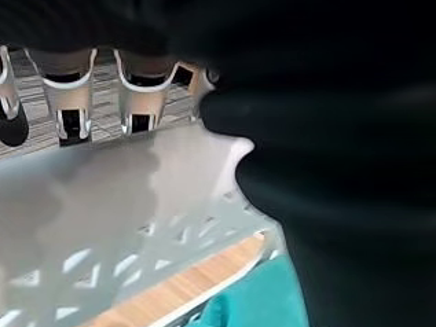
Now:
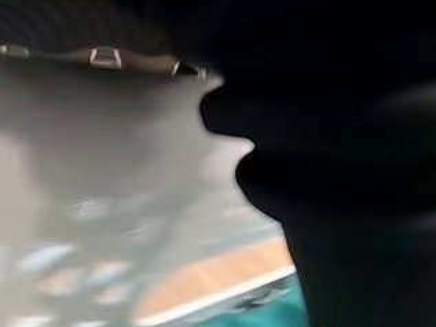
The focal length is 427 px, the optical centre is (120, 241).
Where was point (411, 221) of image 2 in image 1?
on the gripper
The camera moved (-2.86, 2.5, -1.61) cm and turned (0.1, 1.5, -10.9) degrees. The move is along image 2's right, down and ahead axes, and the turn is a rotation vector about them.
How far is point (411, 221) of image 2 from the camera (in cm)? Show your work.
Match in image 1: it moves with the camera, so can't triangulate
Depth by eye ≈ 4.7 cm
